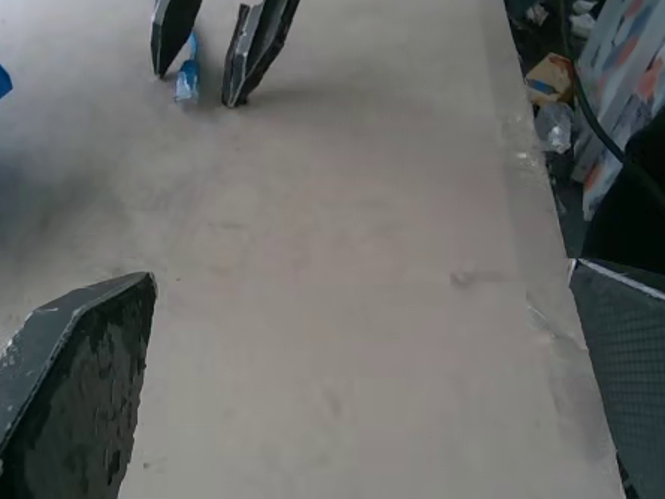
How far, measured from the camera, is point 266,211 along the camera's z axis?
0.799 feet

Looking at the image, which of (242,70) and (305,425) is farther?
(242,70)

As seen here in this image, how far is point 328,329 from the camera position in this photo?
201 mm

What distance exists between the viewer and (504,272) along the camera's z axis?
0.766 feet

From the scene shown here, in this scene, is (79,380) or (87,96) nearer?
(79,380)

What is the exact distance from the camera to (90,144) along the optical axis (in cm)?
27.2

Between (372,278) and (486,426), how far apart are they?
0.223ft

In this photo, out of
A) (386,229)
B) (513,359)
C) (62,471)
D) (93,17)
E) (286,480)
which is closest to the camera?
(62,471)

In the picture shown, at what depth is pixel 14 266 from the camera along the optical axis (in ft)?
0.713

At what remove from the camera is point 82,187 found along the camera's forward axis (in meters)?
0.252

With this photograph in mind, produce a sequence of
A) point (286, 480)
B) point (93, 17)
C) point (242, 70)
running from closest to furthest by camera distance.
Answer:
1. point (286, 480)
2. point (242, 70)
3. point (93, 17)

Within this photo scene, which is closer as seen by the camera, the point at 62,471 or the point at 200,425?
the point at 62,471

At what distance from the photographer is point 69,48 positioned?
1.045ft

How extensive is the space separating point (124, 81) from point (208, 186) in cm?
10.0

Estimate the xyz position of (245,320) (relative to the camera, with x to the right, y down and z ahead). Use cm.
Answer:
(-3.0, 2.5, 20.2)

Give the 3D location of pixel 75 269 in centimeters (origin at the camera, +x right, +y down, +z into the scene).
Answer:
(-9.8, 0.8, 22.0)

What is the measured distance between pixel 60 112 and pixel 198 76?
0.072 m

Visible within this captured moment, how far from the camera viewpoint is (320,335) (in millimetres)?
199

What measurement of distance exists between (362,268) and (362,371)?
4.8 centimetres

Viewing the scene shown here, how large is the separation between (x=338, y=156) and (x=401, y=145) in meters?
0.034

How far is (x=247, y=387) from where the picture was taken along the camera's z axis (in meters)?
0.183

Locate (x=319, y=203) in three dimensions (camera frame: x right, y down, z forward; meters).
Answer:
(-0.006, -0.019, 0.250)

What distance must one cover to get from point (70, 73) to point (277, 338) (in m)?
0.203
